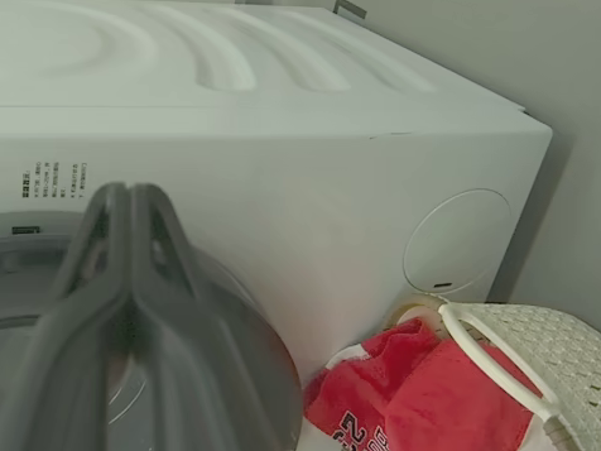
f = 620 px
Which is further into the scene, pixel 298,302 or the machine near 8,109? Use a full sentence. Of pixel 298,302 and the machine near 8,109, the one farther from the camera is pixel 298,302.
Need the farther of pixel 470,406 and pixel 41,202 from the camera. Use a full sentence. Depth comparison of pixel 470,406 and pixel 41,202: the farther is pixel 470,406.
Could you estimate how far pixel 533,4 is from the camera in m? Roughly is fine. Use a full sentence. The camera sees pixel 533,4 at a depth of 0.61 m.
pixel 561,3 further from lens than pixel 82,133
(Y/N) Y
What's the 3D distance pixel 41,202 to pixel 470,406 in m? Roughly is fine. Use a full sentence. Pixel 470,406 lies at a distance from pixel 41,202 of about 0.35 m.
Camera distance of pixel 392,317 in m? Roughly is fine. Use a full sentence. From the lens, pixel 392,317 is about 0.58 m away.
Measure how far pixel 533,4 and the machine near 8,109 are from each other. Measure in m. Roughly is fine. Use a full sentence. Measured point to point, pixel 533,4 and the machine near 8,109 are 0.47 m apart.
